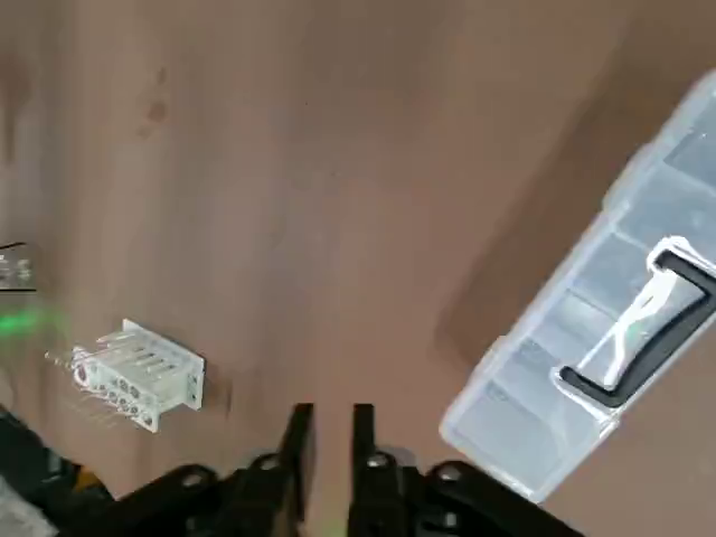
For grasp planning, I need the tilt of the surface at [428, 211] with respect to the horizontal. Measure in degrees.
around 0°

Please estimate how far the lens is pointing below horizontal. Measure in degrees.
around 60°

